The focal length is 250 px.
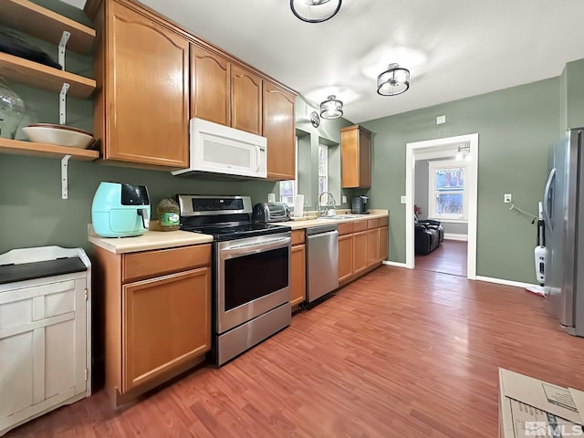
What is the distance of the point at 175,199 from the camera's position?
2080 millimetres

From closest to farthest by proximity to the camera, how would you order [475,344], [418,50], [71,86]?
1. [71,86]
2. [475,344]
3. [418,50]

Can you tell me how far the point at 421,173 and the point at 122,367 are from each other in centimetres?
867

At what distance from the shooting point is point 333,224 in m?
2.97

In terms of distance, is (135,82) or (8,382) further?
(135,82)

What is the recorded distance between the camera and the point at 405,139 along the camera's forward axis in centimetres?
423

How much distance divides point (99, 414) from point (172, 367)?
38 cm

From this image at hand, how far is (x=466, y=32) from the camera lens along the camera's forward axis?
218 centimetres

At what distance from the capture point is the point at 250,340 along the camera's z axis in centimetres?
191

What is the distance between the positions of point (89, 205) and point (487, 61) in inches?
157

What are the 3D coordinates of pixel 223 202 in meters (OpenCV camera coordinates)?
(-0.66, -0.16, 2.39)

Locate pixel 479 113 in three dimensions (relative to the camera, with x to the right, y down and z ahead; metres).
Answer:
(2.69, -1.51, 3.56)

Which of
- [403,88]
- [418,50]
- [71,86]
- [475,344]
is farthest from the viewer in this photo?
[403,88]

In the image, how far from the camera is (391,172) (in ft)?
14.5

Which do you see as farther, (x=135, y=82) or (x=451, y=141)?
(x=451, y=141)

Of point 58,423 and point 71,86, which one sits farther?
point 71,86

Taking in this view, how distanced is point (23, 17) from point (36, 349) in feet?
5.86

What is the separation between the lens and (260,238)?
1.97 meters

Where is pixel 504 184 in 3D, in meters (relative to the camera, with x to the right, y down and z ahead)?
(2.92, -0.47, 3.42)

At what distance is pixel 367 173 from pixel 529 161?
2.17m

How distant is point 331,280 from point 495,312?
5.46 ft

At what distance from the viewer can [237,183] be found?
2662 mm

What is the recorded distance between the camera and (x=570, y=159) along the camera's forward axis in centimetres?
210
